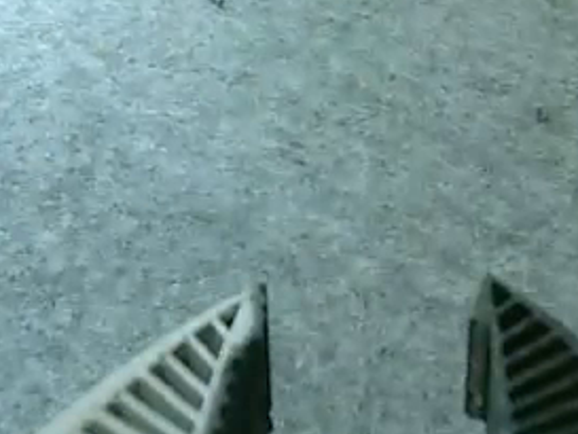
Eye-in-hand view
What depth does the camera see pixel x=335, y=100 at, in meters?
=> 0.276m
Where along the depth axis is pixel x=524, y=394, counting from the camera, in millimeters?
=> 104mm
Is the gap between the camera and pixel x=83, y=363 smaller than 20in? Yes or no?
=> yes
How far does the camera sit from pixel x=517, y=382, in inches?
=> 4.2in
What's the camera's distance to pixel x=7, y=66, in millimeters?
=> 271mm
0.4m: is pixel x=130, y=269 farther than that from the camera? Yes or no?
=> no
